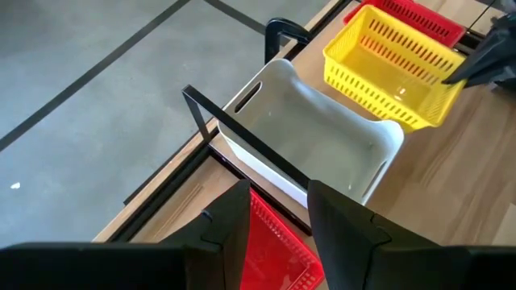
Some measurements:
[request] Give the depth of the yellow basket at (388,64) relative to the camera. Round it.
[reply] 44 cm.
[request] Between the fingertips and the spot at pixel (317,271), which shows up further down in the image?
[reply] The spot at pixel (317,271).
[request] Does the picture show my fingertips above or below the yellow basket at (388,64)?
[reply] Below.
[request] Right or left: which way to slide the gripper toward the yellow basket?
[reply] Right.
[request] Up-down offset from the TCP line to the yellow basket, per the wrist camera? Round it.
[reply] 4 cm up.
